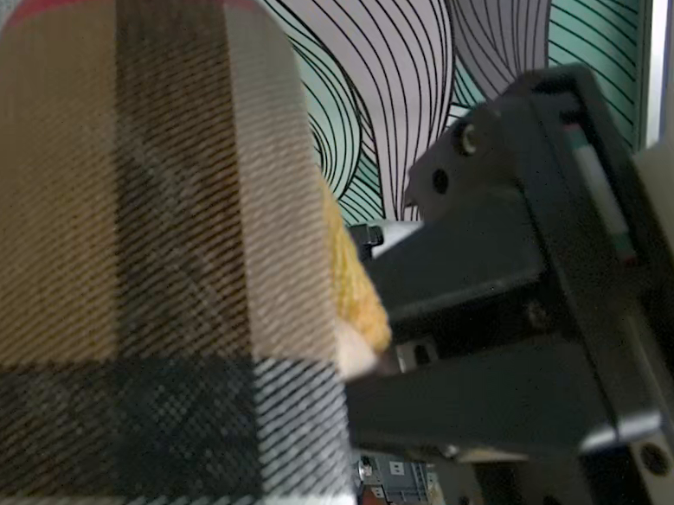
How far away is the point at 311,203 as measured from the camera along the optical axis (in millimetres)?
97

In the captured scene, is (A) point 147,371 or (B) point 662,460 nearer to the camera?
(A) point 147,371

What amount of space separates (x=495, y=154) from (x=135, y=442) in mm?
104

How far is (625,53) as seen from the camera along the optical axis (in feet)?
2.209

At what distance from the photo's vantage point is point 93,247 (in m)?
0.078

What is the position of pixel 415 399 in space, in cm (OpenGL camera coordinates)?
(1.4, -2.8, -12.8)

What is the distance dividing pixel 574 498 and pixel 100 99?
0.130 metres

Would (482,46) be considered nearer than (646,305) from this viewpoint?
No

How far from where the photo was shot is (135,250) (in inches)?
3.13

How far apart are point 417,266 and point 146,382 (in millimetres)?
74

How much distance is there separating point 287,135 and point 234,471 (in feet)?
0.165

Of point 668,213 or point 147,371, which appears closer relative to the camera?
point 147,371

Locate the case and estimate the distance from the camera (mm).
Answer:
(133,303), 77 mm

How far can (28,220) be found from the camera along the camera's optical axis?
0.078 m

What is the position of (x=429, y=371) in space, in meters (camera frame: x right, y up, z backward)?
(0.017, -0.023, -0.130)

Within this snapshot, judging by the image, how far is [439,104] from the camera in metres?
0.696

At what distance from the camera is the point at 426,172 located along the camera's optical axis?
0.533 ft

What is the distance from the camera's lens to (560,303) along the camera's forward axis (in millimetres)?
138
